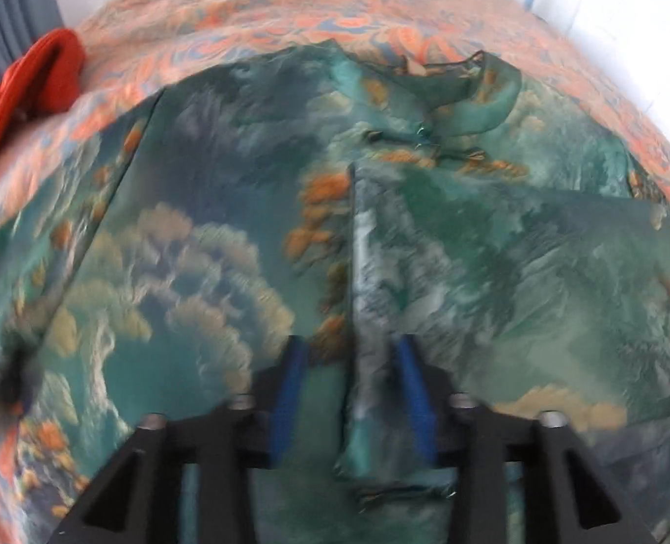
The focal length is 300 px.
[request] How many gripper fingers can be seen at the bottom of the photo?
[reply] Two fingers
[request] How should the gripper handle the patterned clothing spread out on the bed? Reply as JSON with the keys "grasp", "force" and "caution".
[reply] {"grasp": "pinch a loose edge or fold of the fabric between both fingers", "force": "gentle but firm enough that the fabric does not slip", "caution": "lift slowly and avoid pulling on the fastenings"}
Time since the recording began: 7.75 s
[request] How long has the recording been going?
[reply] 7.75 s
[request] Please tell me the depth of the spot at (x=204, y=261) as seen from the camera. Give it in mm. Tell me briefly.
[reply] Estimated at 114 mm.
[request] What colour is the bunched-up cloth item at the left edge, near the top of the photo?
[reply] It is bright red.
